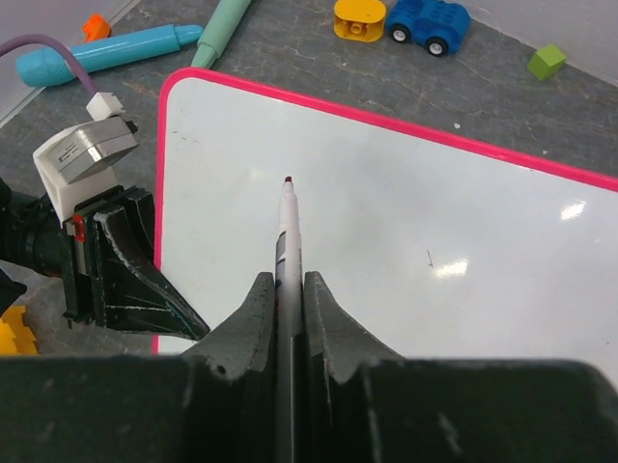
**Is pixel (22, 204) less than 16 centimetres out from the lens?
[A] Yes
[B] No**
[B] No

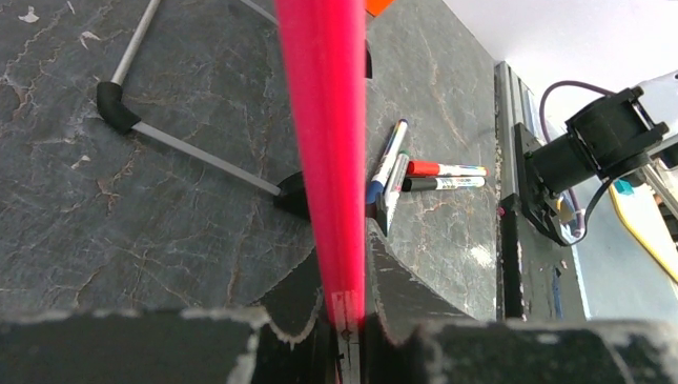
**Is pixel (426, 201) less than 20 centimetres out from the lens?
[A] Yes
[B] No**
[B] No

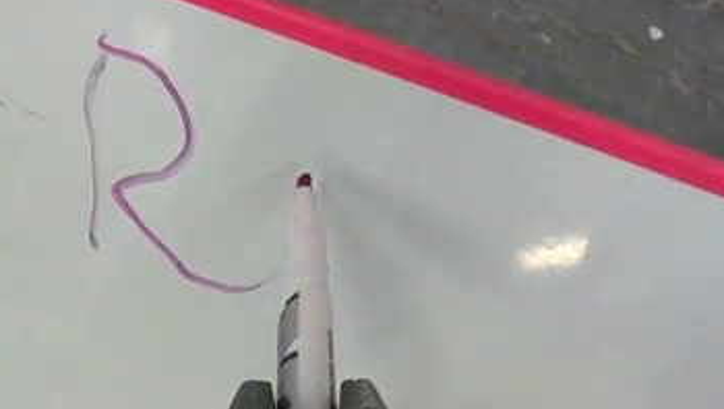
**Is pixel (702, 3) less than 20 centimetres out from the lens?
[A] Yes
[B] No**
[B] No

